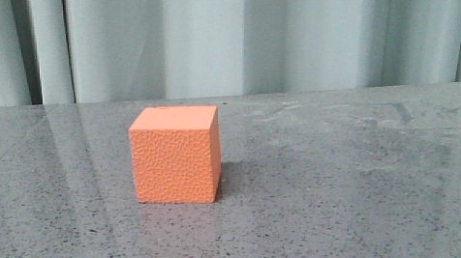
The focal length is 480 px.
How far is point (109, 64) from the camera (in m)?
0.64
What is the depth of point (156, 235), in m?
0.32
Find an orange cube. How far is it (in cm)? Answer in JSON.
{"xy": [176, 154], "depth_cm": 34.8}
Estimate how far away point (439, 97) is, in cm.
60.3
